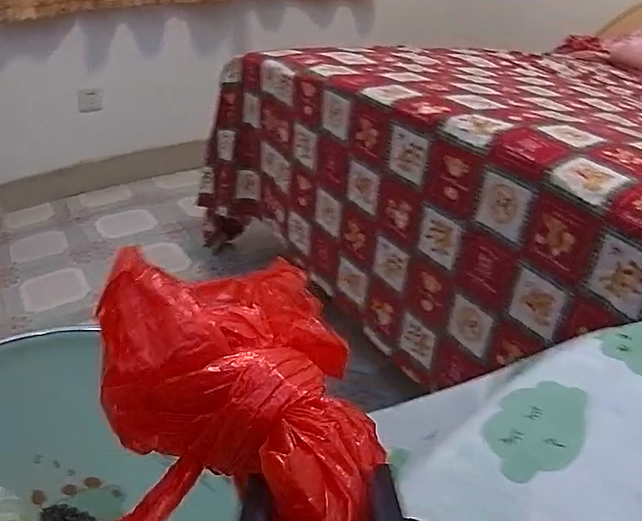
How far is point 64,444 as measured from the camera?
1.040ft

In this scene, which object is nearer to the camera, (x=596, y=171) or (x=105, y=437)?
(x=105, y=437)

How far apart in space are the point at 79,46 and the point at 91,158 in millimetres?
439

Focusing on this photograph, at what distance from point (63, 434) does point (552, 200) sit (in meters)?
0.570

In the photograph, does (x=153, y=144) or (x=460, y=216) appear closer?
(x=460, y=216)

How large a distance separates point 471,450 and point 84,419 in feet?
0.755

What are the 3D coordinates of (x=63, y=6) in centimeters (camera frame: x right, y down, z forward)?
(-84.0, -88.0, 161.8)

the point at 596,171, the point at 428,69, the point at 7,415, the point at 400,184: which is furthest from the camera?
the point at 428,69

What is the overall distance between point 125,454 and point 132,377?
0.814 ft

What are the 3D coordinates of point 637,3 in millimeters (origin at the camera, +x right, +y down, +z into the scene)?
(1475, -1276, 2171)

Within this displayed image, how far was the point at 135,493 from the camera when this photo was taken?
340mm

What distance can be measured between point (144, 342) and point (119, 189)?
2.073 metres

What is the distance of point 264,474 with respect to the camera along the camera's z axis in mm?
106

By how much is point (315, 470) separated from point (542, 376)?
190 mm

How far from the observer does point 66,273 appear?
59.09 inches

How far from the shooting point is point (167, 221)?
179.3cm

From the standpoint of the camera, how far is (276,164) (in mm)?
1217

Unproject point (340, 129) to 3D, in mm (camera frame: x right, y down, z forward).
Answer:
(35, -233, 983)

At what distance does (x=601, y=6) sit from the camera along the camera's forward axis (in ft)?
7.669

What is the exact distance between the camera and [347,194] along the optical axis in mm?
1010

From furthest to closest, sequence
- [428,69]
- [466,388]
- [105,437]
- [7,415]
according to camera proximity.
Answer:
[428,69], [466,388], [105,437], [7,415]

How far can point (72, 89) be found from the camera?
6.023 feet

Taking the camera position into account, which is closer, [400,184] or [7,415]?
[7,415]
